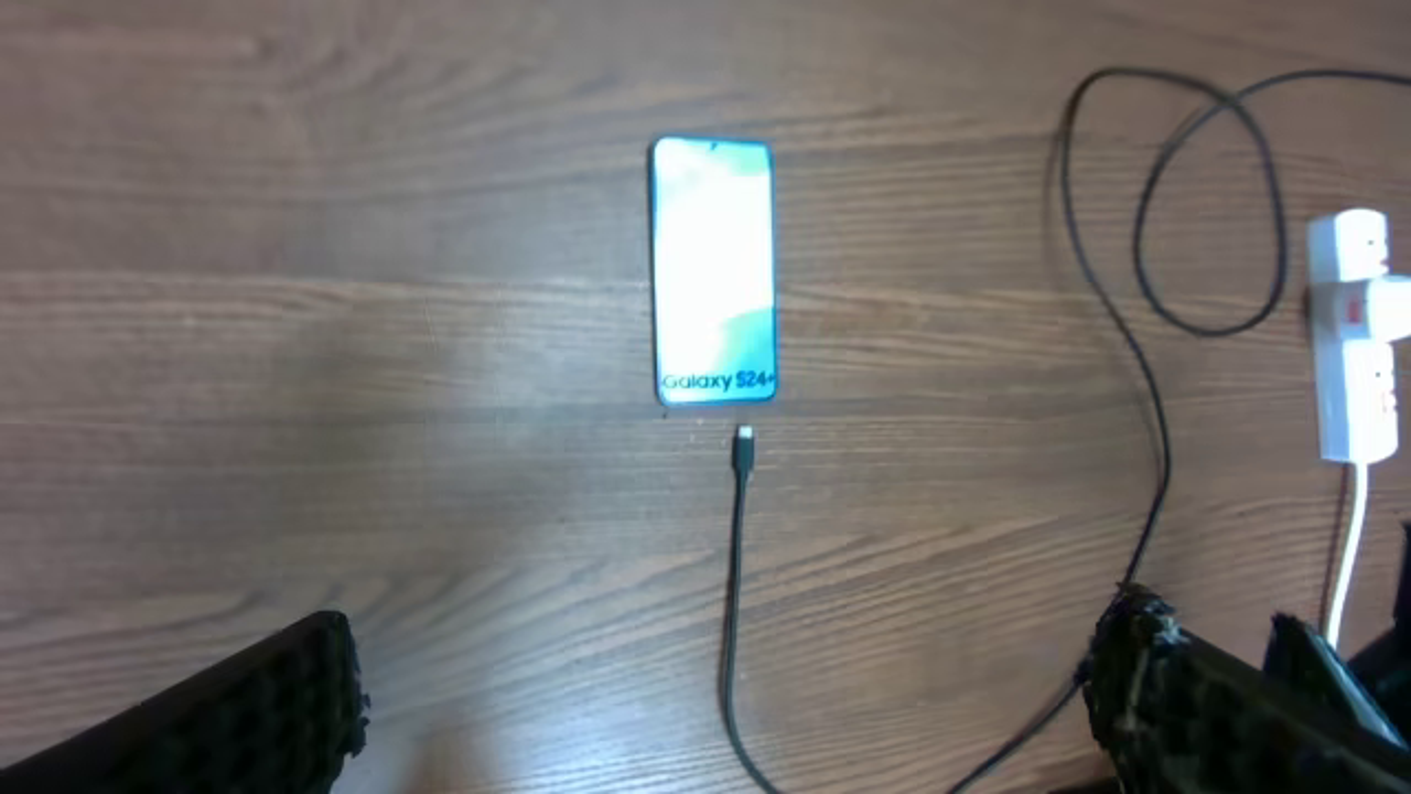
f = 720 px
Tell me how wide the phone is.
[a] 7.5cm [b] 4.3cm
a
